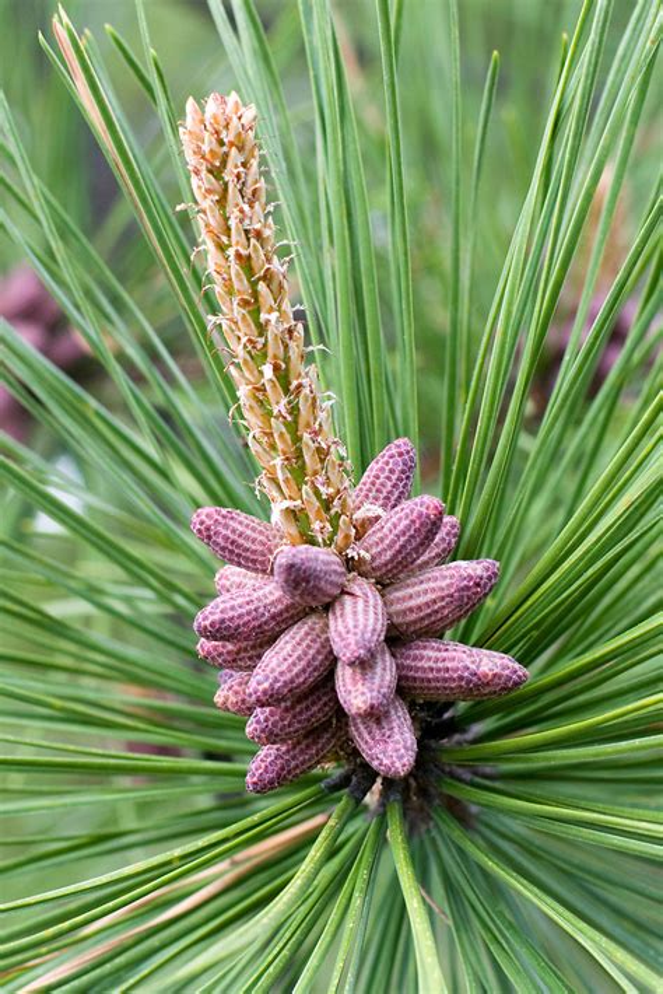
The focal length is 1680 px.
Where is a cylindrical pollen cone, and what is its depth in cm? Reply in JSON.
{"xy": [453, 671], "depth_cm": 32.4}
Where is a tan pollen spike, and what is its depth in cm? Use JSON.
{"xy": [265, 328], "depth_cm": 31.0}
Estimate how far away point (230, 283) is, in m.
0.307
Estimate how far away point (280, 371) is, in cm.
31.5
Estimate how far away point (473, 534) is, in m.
0.352
